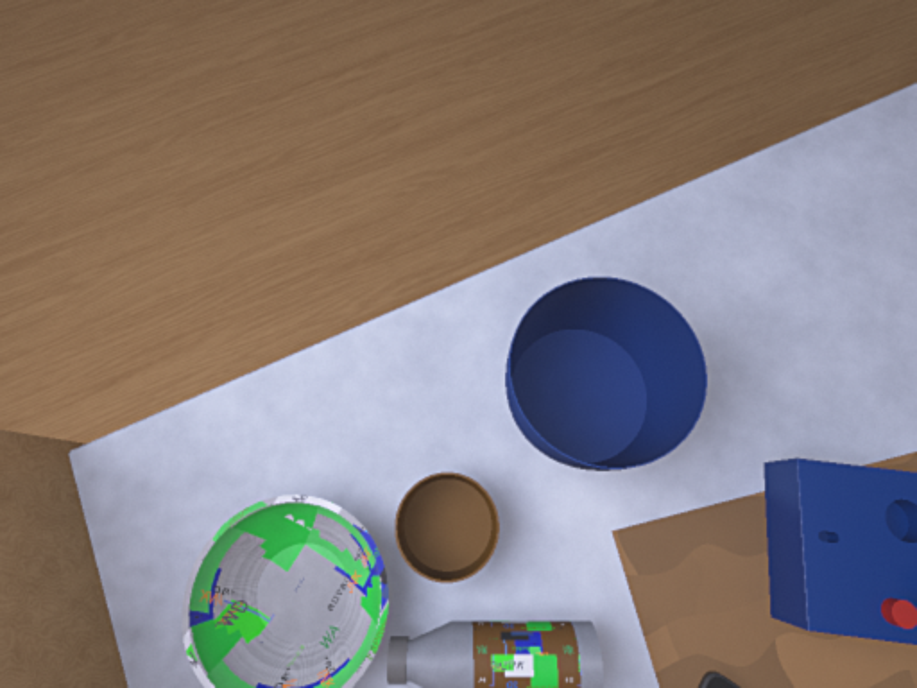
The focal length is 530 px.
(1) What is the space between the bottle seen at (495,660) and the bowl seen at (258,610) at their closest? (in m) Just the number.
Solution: 0.009
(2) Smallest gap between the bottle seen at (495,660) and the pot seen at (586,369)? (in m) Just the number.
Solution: 0.108
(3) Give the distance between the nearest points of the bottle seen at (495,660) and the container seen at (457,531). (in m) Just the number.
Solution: 0.028
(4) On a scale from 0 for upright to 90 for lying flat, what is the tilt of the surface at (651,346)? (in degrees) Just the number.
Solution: 8
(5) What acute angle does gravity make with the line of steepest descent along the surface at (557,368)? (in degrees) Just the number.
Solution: 90
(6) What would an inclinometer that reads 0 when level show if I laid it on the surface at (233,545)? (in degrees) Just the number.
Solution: 56
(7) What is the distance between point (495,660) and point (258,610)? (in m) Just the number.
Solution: 0.186
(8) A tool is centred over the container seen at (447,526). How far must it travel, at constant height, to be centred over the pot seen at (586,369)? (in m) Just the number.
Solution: 0.155
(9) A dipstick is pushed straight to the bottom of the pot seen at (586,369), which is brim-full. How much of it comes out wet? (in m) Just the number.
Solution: 0.092
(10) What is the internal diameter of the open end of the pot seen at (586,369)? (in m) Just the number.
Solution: 0.136
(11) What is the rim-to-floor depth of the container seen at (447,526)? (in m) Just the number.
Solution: 0.039
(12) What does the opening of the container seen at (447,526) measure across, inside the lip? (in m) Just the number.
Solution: 0.074
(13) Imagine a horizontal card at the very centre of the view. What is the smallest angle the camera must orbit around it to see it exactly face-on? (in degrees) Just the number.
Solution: 17
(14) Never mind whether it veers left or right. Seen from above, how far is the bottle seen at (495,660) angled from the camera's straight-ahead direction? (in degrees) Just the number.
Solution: 89
